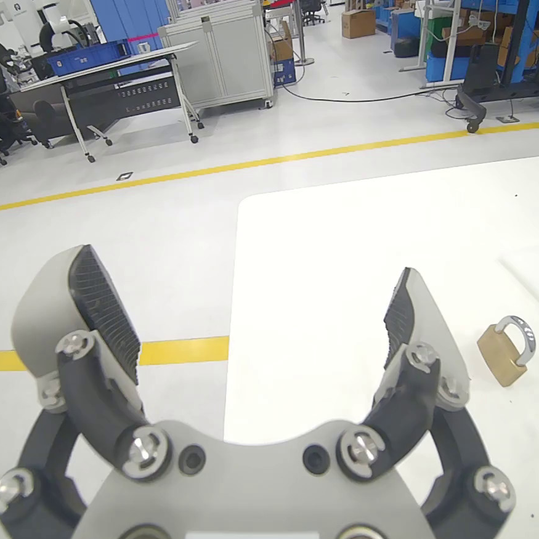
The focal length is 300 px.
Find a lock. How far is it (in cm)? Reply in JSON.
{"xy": [507, 351], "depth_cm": 24.1}
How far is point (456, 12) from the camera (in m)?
2.386
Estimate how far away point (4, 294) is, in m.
1.673
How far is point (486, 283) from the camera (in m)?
0.322
